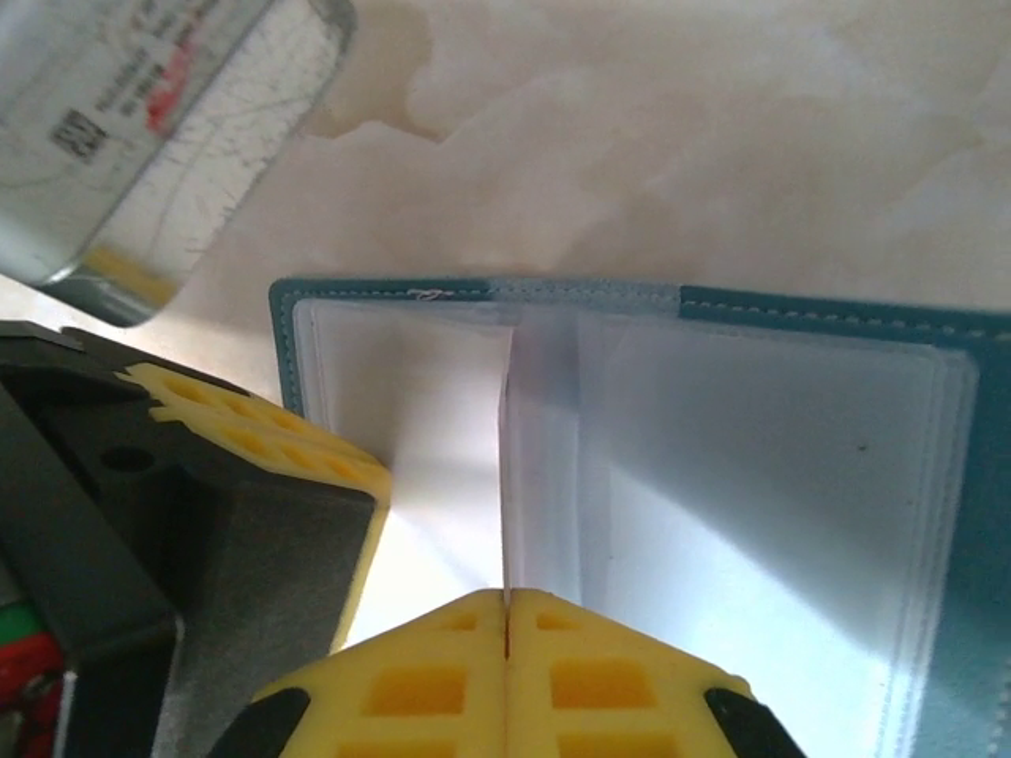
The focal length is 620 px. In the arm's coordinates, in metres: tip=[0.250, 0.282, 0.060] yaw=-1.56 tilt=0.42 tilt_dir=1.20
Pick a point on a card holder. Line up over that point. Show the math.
Card holder: at (759, 458)
Where the gripper would land: (591, 487)
Offset right in the picture ~ 0.033 m
Offset up in the picture ~ 0.012 m
Picture right, in the arm's axes = (cos(yaw), sin(yaw)) = (cos(-1.56), sin(-1.56)) = (0.011, -1.000)
Picture up, in the arm's axes = (-sin(yaw), cos(yaw)) = (1.000, 0.011)
Move = offset right * picture right + offset up * picture up = 0.033 * (0.011, -1.000) + 0.012 * (1.000, 0.011) = (0.012, -0.033) m
Target = tip + move = (0.250, 0.282) + (0.012, -0.033) = (0.262, 0.249) m
Distance to move = sqrt(0.012**2 + (-0.033)**2) = 0.035 m
Lined up before the move (within 0.02 m)? 0.035 >= 0.02, so no
